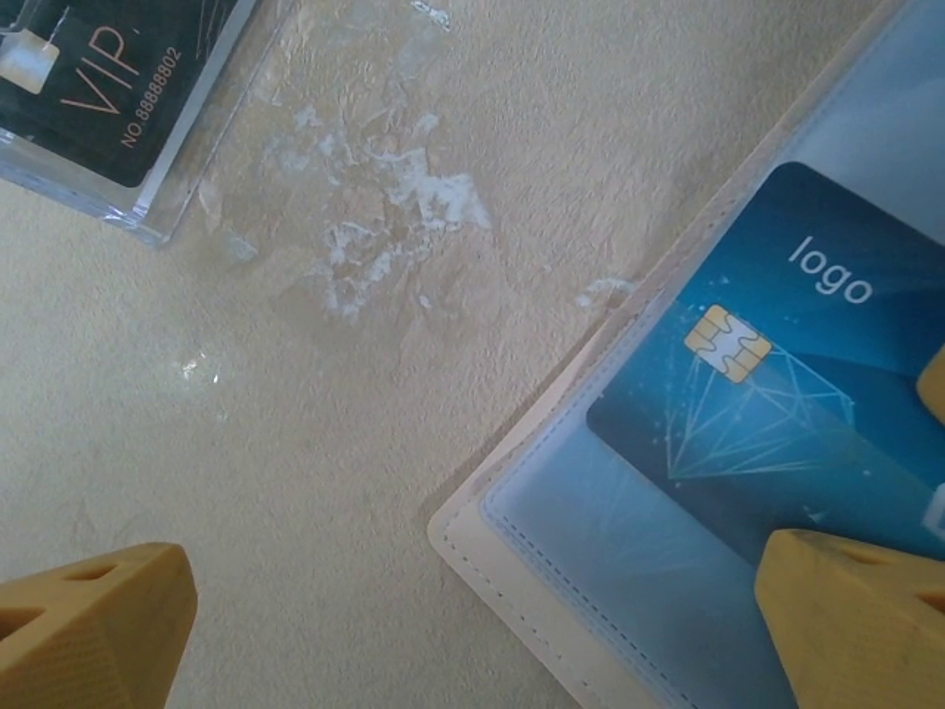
<question>To centre the blue credit card at (x=765, y=402), which direction would be counterproductive to pan, right or left?</question>
<answer>left</answer>
<question>In a 180-degree rotated copy of this photo, is the gripper to the right of the black VIP card at (x=123, y=59)?</question>
<answer>no</answer>
<question>If the black VIP card at (x=123, y=59) is struck on the side facing toward the blue credit card at (x=765, y=402), which way does it get knocked from the camera's view, right or left?</question>
<answer>left</answer>
<question>Suppose the image is mirrored top-to-bottom; is the blue credit card at (x=765, y=402) then positioned lower in it than the black VIP card at (x=123, y=59)?</question>
<answer>no</answer>
